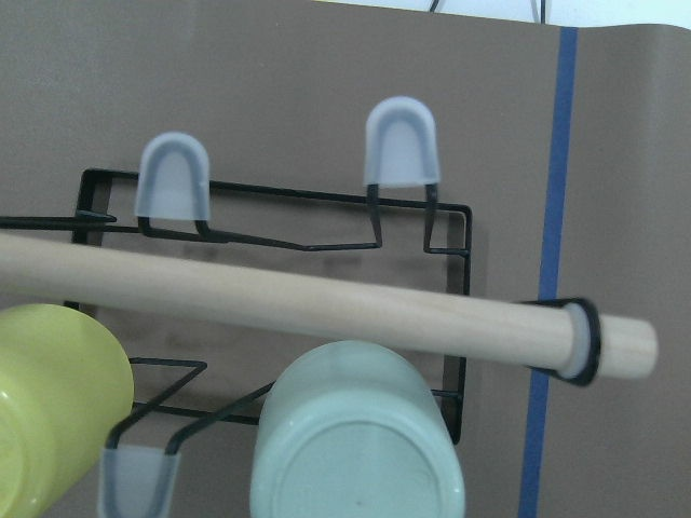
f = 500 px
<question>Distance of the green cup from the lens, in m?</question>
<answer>About 0.131 meters.</answer>
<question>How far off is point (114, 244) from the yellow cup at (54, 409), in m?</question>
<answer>About 0.170 meters apart.</answer>
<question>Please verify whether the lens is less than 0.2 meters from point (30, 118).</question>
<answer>Nope</answer>
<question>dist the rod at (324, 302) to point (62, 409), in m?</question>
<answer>Close to 0.097 meters.</answer>
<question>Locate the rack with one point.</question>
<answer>(466, 278)</answer>
